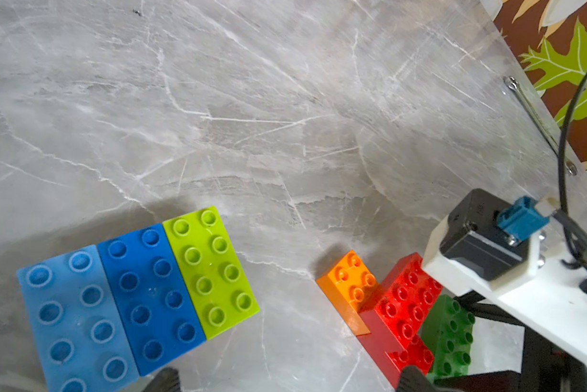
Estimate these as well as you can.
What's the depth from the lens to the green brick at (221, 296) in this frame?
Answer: 172 millimeters
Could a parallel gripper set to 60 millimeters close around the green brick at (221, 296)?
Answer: Yes
